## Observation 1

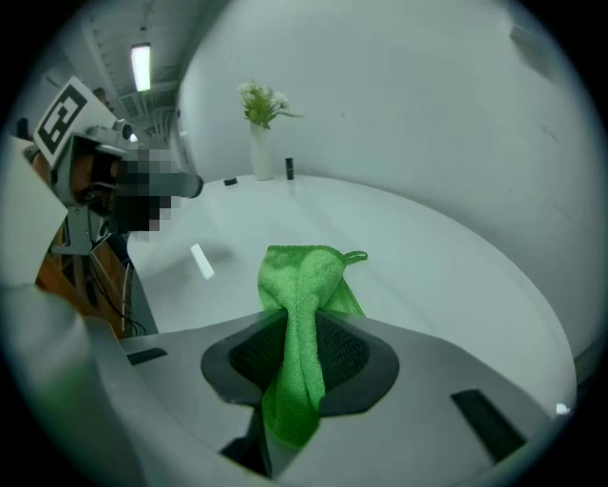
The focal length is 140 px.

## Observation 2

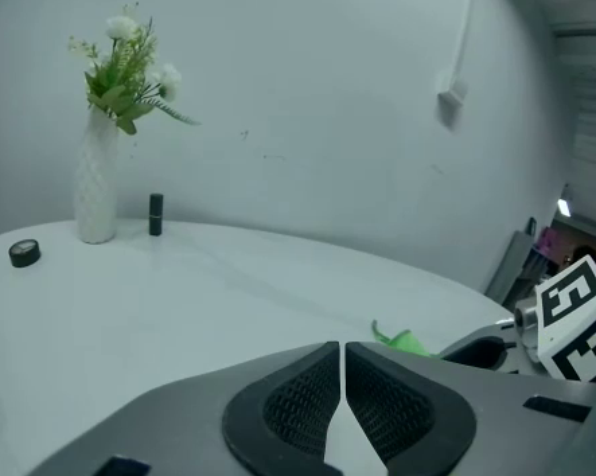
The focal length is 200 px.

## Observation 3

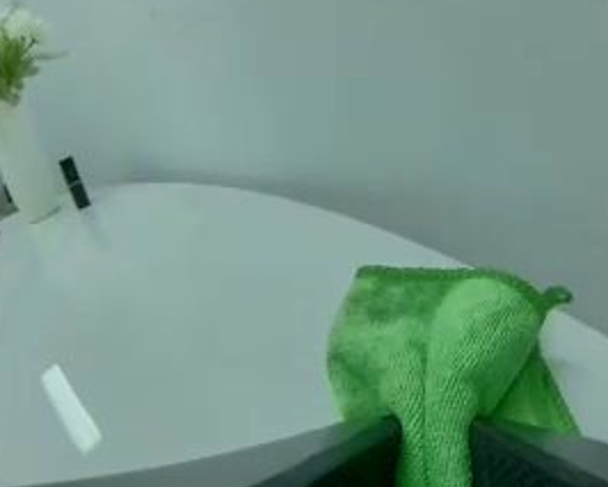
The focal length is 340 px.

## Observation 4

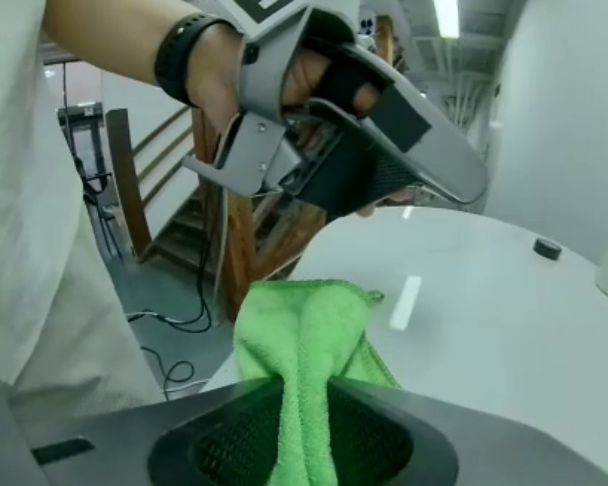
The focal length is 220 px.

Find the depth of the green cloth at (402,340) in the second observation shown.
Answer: 18.3 cm
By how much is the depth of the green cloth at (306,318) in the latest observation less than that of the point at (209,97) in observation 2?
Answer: 27.0 cm
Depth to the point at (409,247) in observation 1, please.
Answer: 19.1 cm
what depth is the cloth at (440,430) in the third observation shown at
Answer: 9.4 cm
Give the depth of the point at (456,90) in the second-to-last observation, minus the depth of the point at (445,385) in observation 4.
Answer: 8.9 cm
